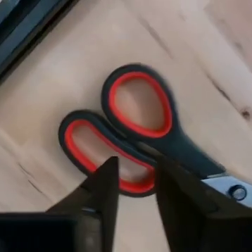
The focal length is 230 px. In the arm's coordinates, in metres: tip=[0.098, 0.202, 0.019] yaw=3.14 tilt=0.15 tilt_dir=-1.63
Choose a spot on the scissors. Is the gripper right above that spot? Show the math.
Scissors: at (160, 141)
Going straight down, the gripper lands at: (136, 151)
Offset right in the picture ≈ 0.015 m
Offset up in the picture ≈ 0.007 m
Picture right, in the arm's axes = (cos(yaw), sin(yaw)) = (cos(3.14), sin(3.14)) = (-1.000, 0.002)
Picture up, in the arm's axes = (-sin(yaw), cos(yaw)) = (-0.002, -1.000)
Move = offset right × picture right + offset up × picture up = 0.015 × (-1.000, 0.002) + 0.007 × (-0.002, -1.000) = (-0.015, -0.007) m
Goal = tip + move = (0.098, 0.202) + (-0.015, -0.007) = (0.083, 0.195) m
Length of the move = √((-0.015)² + (-0.007)²) = 0.017 m
Lined up (within 0.02 m)? 0.017 < 0.02, so yes
